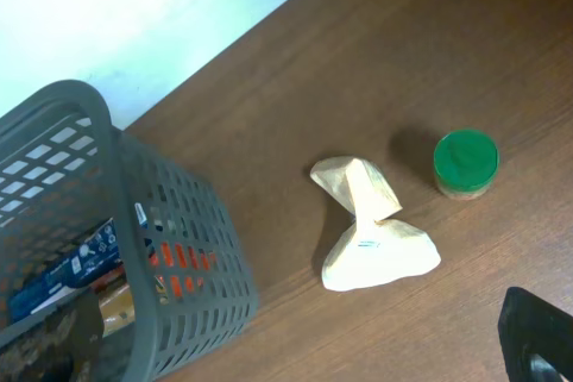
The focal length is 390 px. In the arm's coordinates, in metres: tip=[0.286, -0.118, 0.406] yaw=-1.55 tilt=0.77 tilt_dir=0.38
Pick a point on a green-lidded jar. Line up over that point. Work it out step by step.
Green-lidded jar: pixel (467, 157)
Where the gripper would land: (415, 284)
Gap right in the image: about 0.069 m
Gap up in the image: about 0.132 m
Image right, in the arm's axes = (cos(yaw), sin(yaw)) = (cos(-1.55), sin(-1.55)) = (0.021, -1.000)
Image up, in the arm's axes = (-sin(yaw), cos(yaw)) = (1.000, 0.021)
Move = gap right * image right + gap up * image up = 0.069 * (0.021, -1.000) + 0.132 * (1.000, 0.021) = (0.133, -0.066) m
New position = tip + move = (0.286, -0.118) + (0.133, -0.066) = (0.419, -0.184) m
Distance to move = sqrt(0.133^2 + (-0.066)^2) = 0.148 m
Lined up before moving (within 0.02 m)? 0.148 >= 0.02, so no
